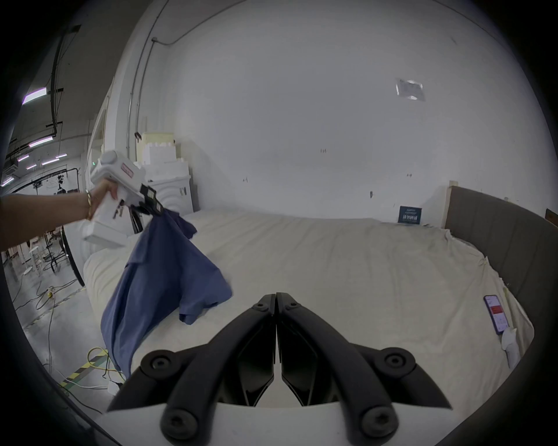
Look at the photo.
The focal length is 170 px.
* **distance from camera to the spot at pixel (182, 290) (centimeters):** 36.7
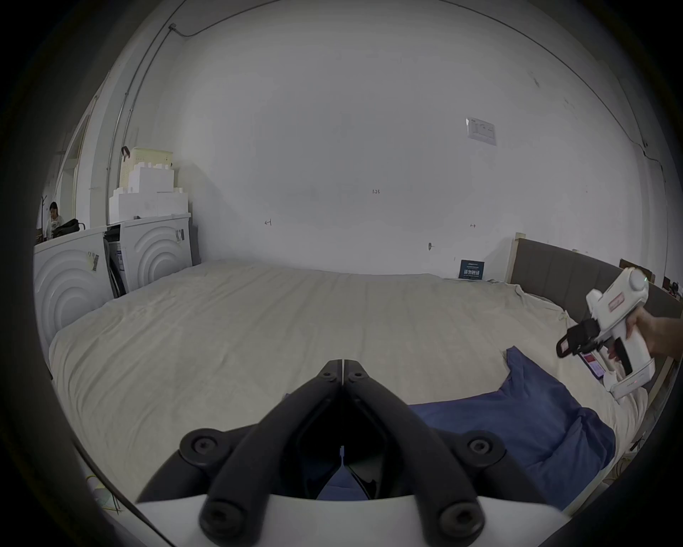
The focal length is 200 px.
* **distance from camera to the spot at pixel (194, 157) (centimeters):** 108.4
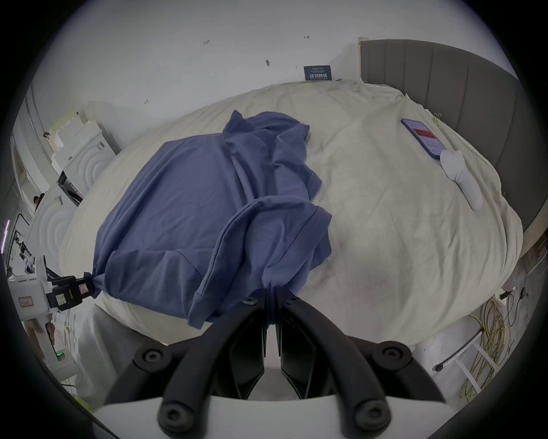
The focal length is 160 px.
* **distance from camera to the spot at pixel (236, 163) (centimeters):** 25.6
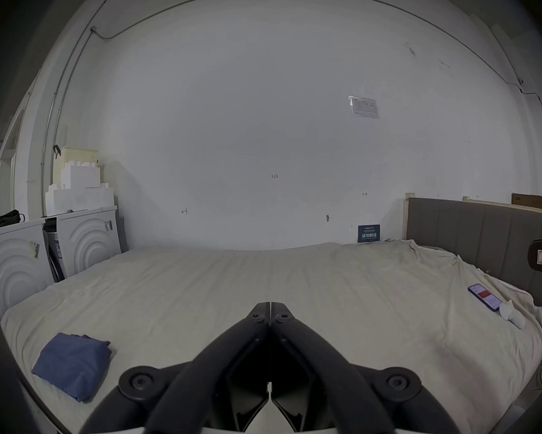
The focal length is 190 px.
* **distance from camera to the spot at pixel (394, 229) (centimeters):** 119.0
